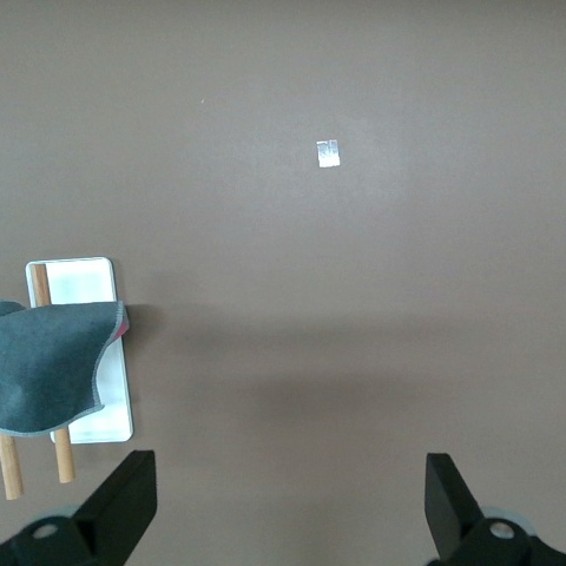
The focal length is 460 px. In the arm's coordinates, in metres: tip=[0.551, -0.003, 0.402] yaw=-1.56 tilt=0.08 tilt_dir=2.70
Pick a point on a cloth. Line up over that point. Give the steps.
Cloth: at (33, 359)
Where the gripper would land: (324, 286)
Offset right in the picture ≈ -0.282 m
Offset up in the picture ≈ -0.046 m
Picture right, in the arm's axes = (cos(yaw), sin(yaw)) = (cos(-1.56), sin(-1.56)) = (0.011, -1.000)
Picture up, in the arm's axes = (-sin(yaw), cos(yaw)) = (1.000, 0.011)
Move = offset right × picture right + offset up × picture up = -0.282 × (0.011, -1.000) + (-0.046) × (1.000, 0.011) = (-0.049, 0.281) m
New position = tip + move = (0.551, -0.003) + (-0.049, 0.281) = (0.502, 0.278) m
Length of the move = √((-0.049)² + 0.281²) = 0.285 m
Lined up already (within 0.02 m)? 0.285 ≥ 0.02, so no
